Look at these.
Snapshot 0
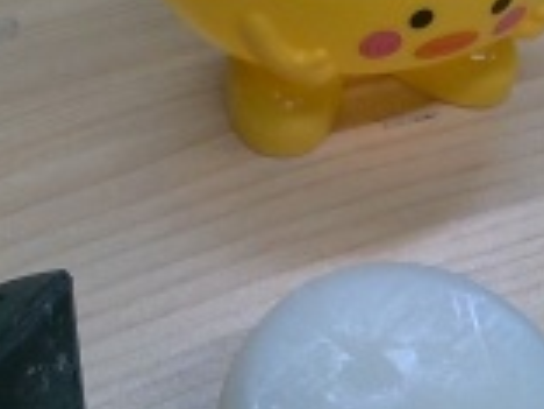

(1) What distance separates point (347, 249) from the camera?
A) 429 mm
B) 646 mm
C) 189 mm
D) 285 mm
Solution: C) 189 mm
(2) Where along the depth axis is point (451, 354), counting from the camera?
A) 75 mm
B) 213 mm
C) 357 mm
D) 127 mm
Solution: D) 127 mm
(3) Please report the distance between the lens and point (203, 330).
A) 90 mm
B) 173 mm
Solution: B) 173 mm
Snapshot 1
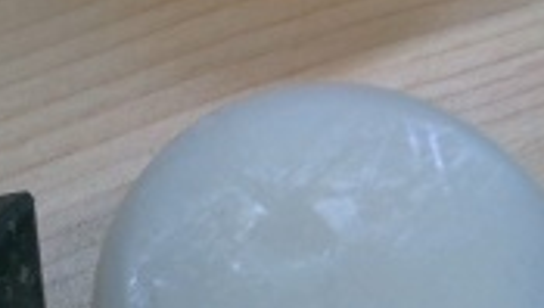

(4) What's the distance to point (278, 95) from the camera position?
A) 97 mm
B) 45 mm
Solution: A) 97 mm
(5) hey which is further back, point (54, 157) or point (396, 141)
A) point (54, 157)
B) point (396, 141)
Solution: A) point (54, 157)
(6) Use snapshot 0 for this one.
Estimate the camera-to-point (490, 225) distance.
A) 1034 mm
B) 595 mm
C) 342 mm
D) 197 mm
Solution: D) 197 mm
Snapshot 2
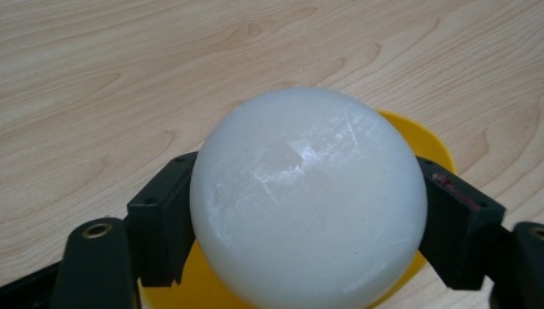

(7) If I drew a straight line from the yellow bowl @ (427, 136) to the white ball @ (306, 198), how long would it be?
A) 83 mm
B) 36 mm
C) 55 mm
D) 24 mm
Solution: A) 83 mm
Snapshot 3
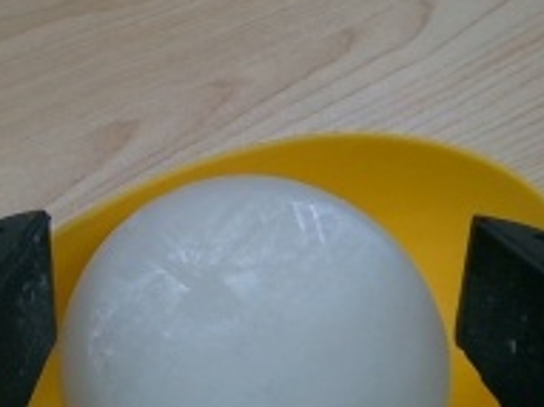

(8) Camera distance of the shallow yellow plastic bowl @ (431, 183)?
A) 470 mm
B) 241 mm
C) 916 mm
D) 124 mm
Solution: D) 124 mm
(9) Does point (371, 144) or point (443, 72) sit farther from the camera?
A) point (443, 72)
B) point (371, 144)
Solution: A) point (443, 72)
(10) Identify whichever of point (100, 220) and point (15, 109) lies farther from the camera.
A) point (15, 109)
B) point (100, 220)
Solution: A) point (15, 109)
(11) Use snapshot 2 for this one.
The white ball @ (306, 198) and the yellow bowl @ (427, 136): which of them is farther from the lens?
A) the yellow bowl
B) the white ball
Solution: A) the yellow bowl
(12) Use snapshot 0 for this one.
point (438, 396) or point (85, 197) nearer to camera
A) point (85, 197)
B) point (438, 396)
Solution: B) point (438, 396)
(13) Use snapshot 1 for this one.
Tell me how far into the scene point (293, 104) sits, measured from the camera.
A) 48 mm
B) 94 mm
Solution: B) 94 mm
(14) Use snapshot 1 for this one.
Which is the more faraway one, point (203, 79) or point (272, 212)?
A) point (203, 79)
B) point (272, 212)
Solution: A) point (203, 79)
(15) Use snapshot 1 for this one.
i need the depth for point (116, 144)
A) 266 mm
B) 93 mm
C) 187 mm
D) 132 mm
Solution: D) 132 mm
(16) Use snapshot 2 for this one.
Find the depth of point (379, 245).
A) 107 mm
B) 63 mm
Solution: B) 63 mm
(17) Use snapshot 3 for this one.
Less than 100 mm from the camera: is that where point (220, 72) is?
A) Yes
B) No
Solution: B) No
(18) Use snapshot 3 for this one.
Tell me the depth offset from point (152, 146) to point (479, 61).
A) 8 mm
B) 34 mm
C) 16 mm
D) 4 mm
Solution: B) 34 mm
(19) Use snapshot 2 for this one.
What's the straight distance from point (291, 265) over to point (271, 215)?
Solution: 12 mm
